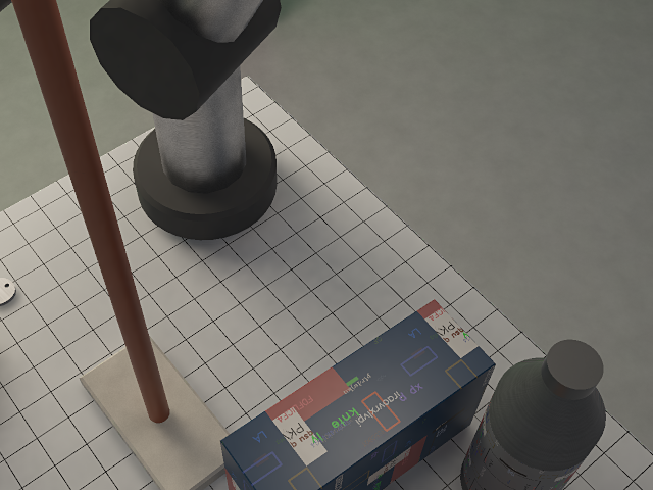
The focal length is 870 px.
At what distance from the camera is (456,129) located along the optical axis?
2070 mm

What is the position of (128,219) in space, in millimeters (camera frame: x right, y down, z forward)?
(-171, -22, 744)

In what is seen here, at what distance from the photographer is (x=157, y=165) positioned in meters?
0.73

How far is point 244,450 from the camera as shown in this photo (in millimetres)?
527

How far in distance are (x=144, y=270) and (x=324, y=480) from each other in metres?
0.28

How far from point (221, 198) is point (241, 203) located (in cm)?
1.7

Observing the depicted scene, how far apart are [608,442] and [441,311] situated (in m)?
0.17

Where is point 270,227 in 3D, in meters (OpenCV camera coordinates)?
(-0.048, -0.015, 0.745)

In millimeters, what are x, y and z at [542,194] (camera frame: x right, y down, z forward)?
(480, -113, 1966)

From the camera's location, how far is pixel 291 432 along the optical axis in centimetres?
53.5

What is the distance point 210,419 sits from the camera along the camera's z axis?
628 millimetres

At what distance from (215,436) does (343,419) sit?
12.3 cm

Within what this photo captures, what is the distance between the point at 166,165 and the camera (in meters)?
0.71

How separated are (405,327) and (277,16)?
24.3 cm

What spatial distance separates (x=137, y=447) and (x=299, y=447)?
14.6cm

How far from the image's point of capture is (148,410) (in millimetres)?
611

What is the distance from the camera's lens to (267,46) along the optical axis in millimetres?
2212

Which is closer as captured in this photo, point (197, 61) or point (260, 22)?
point (197, 61)

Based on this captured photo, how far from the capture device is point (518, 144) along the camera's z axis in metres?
2.05
